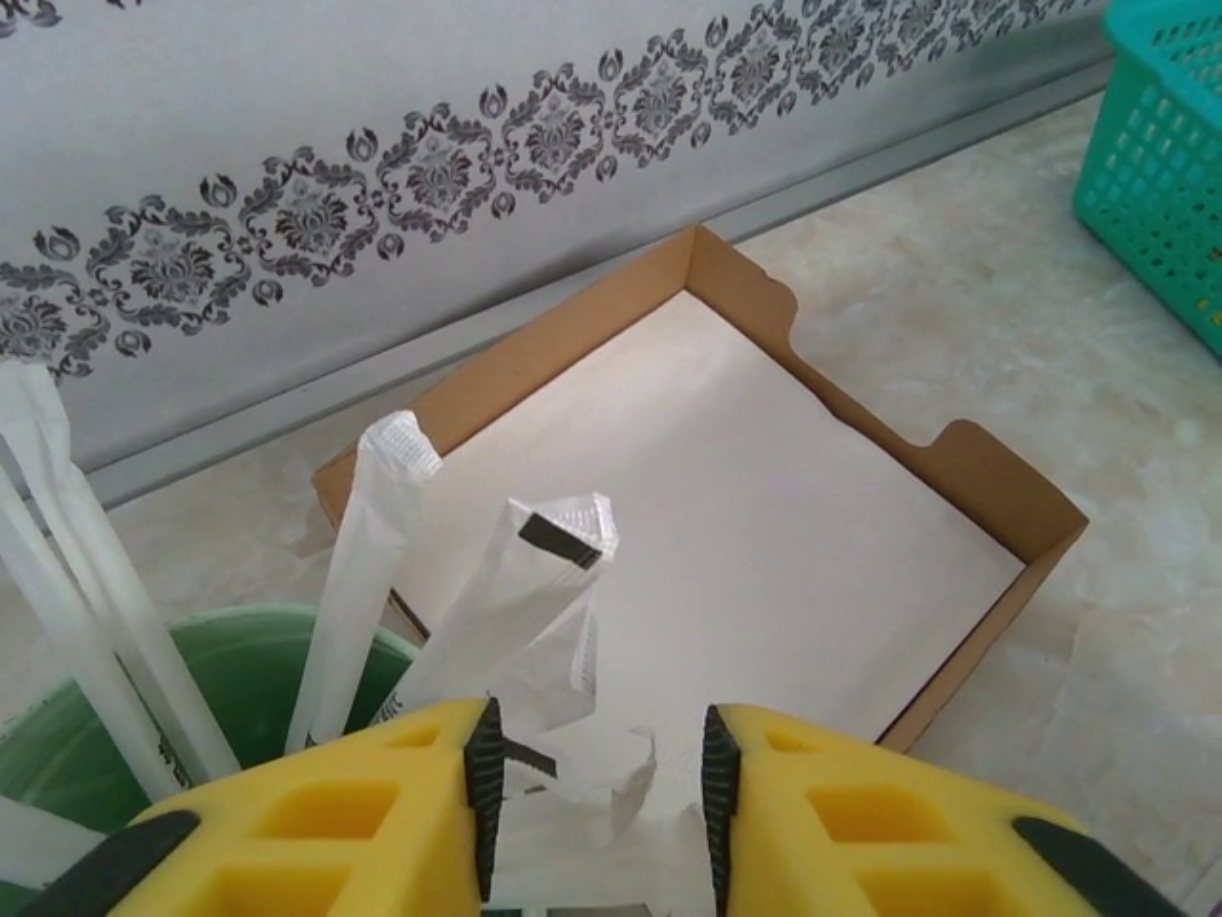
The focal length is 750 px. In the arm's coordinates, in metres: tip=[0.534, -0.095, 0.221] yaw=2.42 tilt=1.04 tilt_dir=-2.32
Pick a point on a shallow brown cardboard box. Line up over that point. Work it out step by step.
Shallow brown cardboard box: at (707, 497)
Where the gripper would land: (577, 872)
Gap right in the picture: about 0.052 m
Gap up in the picture: about 0.143 m
Picture right, in the arm's axes = (cos(yaw), sin(yaw)) = (cos(2.42), sin(2.42)) = (-0.751, 0.661)
Picture up, in the arm's axes = (-sin(yaw), cos(yaw)) = (-0.661, -0.751)
Move = gap right * picture right + gap up * picture up = 0.052 * (-0.751, 0.661) + 0.143 * (-0.661, -0.751) = (-0.134, -0.073) m
Target = tip + move = (0.534, -0.095) + (-0.134, -0.073) = (0.400, -0.168) m
Length of the move = sqrt((-0.134)^2 + (-0.073)^2) = 0.153 m
Lined up before the move (within 0.02 m)? 0.153 >= 0.02, so no
